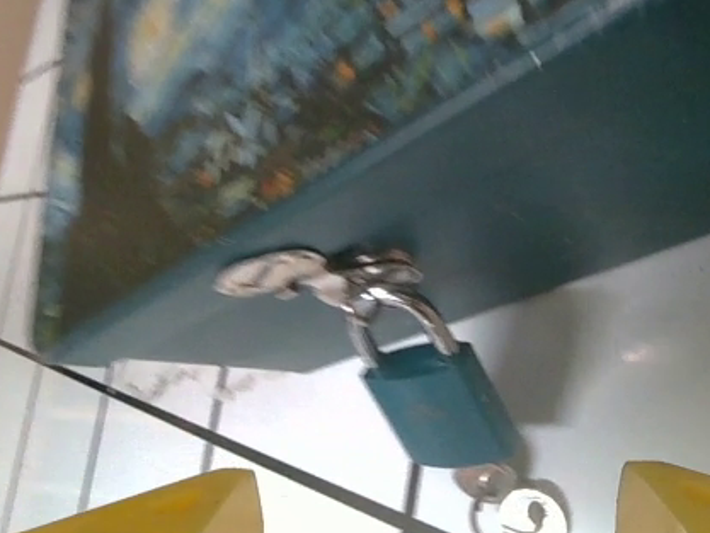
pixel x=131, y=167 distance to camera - 0.140 metres
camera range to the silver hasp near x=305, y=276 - 0.113 metres
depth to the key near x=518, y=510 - 0.141 metres
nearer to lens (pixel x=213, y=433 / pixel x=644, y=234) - Pixel x=644, y=234
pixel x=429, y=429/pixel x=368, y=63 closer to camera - Pixel x=368, y=63
